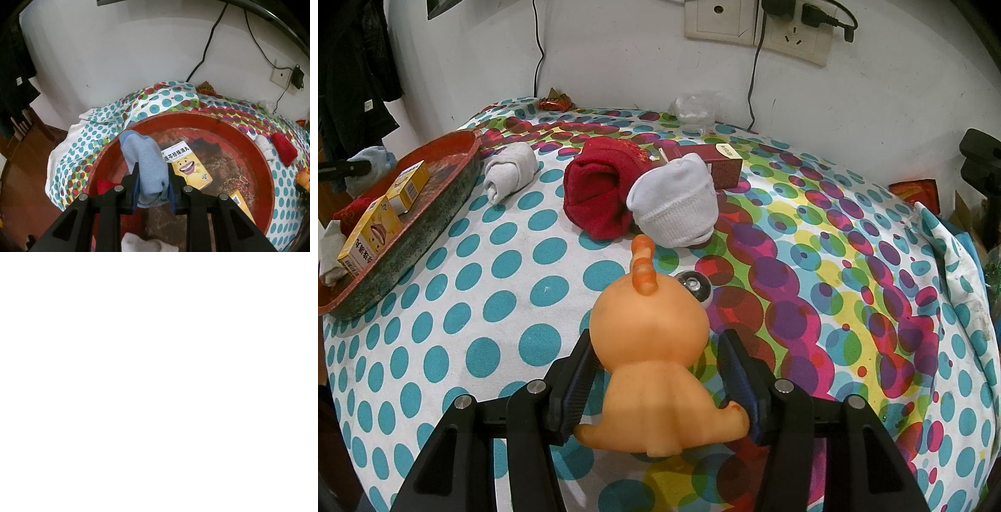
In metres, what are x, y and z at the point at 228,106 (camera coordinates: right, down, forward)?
(0.204, -0.074, 0.270)

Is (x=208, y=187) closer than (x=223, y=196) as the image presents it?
No

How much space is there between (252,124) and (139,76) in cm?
36.0

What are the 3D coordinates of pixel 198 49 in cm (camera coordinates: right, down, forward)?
(11.6, -21.6, 23.1)

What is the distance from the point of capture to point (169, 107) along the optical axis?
9.90 inches

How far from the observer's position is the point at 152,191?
0.304 feet

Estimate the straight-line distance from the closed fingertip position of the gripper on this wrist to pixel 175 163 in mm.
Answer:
42

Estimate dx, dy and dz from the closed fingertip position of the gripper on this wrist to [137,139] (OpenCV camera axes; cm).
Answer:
(-1.6, -2.8, -0.2)

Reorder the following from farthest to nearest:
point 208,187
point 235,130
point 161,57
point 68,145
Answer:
point 68,145
point 161,57
point 235,130
point 208,187

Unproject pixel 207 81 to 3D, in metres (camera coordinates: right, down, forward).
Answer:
(0.154, -0.151, 0.293)

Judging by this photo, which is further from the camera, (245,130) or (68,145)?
(68,145)

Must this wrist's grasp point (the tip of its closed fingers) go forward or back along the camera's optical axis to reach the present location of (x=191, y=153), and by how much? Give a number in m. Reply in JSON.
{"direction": "forward", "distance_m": 0.037}

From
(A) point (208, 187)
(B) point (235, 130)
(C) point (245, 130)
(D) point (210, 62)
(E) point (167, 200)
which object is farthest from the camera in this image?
(D) point (210, 62)

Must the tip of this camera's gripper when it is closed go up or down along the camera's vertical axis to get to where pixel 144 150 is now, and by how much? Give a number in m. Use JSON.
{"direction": "up", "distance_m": 0.019}

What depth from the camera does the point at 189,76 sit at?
0.30 metres

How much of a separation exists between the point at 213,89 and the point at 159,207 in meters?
0.33

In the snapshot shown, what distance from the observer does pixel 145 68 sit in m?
0.32

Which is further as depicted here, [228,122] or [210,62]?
[210,62]

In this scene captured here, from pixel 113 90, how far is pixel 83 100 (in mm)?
216

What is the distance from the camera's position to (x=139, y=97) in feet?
0.97

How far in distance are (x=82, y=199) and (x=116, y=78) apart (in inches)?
15.85

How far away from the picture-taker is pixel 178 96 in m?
0.27

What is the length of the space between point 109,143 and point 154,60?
0.26 metres

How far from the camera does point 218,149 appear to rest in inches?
7.70

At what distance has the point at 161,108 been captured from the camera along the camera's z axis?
255mm

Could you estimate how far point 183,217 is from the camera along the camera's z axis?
13.3cm

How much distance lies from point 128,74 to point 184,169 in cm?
33.7
